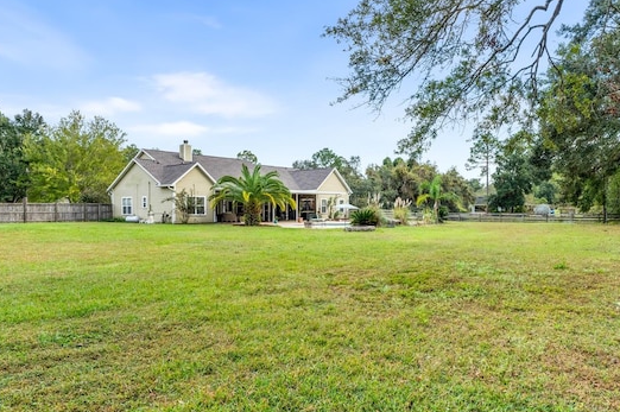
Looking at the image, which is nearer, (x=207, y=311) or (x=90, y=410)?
(x=90, y=410)

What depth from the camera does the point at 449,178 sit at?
124 feet

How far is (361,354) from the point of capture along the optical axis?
329 centimetres

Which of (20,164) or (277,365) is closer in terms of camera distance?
(277,365)

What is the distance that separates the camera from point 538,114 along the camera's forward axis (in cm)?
581

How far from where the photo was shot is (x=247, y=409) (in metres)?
2.42

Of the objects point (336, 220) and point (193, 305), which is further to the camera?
point (336, 220)

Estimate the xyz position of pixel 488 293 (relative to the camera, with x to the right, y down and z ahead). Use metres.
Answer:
(2.64, 1.30, 5.45)

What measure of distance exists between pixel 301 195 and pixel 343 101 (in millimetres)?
23116

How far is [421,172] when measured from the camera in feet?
122

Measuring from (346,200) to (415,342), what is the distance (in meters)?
27.6

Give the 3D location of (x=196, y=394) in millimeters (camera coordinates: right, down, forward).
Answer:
(-775, 1299, 2609)

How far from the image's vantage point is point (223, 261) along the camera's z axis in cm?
827

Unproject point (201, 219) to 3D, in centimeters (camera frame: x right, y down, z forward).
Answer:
(-685, 86, 2446)

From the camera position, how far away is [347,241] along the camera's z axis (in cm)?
1265

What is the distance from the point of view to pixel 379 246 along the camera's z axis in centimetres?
1132

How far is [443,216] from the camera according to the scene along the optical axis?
28.3m

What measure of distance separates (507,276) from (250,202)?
1695cm

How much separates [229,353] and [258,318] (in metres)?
0.98

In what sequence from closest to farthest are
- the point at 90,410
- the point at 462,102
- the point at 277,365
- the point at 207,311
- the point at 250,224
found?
1. the point at 90,410
2. the point at 277,365
3. the point at 207,311
4. the point at 462,102
5. the point at 250,224

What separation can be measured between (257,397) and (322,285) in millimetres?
3552

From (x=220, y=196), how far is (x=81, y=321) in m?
18.2

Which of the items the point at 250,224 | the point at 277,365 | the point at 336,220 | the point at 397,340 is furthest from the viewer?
the point at 336,220
